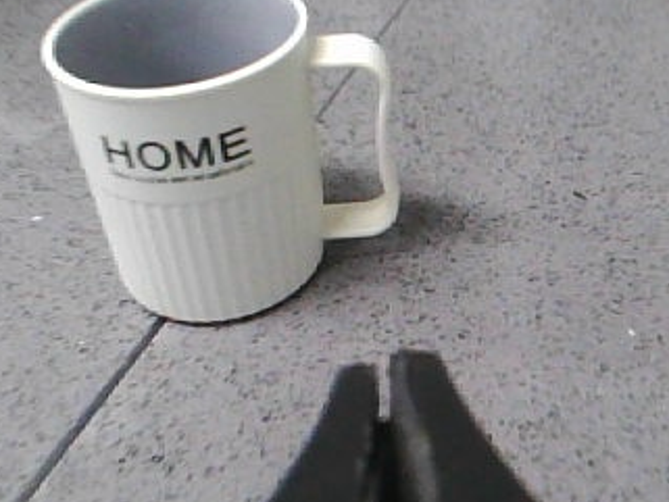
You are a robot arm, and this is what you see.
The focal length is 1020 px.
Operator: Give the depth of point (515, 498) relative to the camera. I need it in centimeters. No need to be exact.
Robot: 8 cm
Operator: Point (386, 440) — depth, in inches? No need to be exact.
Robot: 4 in
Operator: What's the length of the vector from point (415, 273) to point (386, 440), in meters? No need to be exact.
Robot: 0.27 m
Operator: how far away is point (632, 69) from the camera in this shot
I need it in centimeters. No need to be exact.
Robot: 46 cm
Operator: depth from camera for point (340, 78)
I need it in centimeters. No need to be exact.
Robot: 48 cm
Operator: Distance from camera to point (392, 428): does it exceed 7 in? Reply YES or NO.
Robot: NO
